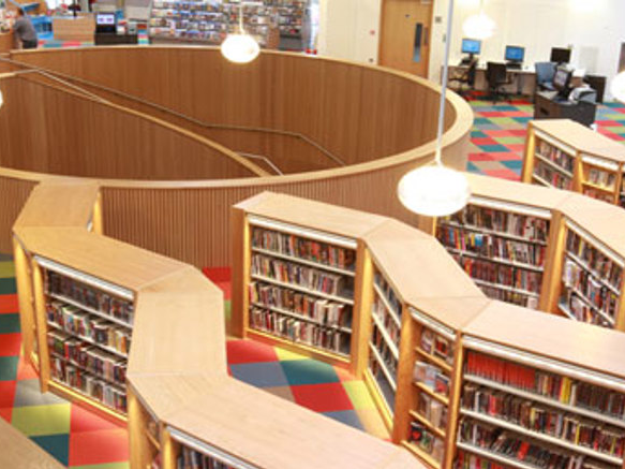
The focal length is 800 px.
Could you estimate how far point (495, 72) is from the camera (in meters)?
18.2

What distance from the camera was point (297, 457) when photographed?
4.38 metres

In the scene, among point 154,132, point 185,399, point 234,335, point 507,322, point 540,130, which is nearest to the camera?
point 185,399

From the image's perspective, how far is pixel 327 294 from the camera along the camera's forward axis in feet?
24.5

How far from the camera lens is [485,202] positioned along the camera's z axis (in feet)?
26.8

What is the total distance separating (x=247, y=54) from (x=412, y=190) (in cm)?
574

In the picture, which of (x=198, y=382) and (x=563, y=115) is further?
(x=563, y=115)

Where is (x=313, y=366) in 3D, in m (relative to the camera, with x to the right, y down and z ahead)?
(0.01, 1.26, 7.65)

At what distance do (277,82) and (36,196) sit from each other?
724cm

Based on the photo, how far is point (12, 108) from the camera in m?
13.2

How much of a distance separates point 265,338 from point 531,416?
3.06 metres

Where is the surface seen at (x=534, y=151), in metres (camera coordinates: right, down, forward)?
(3.08, -1.15, 11.28)

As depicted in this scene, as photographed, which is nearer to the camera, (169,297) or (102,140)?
(169,297)

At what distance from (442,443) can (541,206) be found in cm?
287

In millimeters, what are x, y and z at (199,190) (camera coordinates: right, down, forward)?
(-1243, -485, 8808)

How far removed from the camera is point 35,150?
13.6m

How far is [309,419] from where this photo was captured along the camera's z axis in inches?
186

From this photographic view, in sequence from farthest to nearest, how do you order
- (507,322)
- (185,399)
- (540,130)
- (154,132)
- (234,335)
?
(154,132) > (540,130) > (234,335) > (507,322) > (185,399)

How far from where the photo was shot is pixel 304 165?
14671 millimetres

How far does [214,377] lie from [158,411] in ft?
1.67

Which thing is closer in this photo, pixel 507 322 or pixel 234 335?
pixel 507 322

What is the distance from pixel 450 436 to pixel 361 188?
3.85 m

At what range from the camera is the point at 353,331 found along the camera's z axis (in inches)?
290
